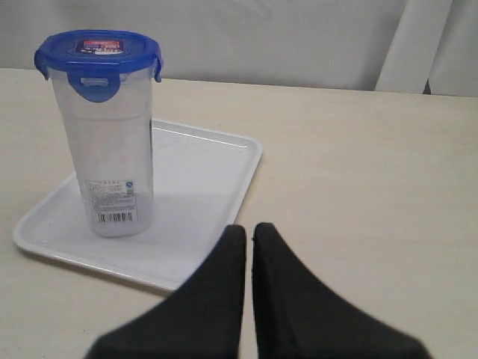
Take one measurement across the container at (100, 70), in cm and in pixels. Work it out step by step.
Physical size ≈ 18.8 cm
Opposite edges: (98, 30), (98, 234)
Size in pixels = 234 - 30 = 204 px
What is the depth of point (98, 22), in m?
0.645
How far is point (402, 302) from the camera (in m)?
0.324
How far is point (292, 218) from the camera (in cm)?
40.2
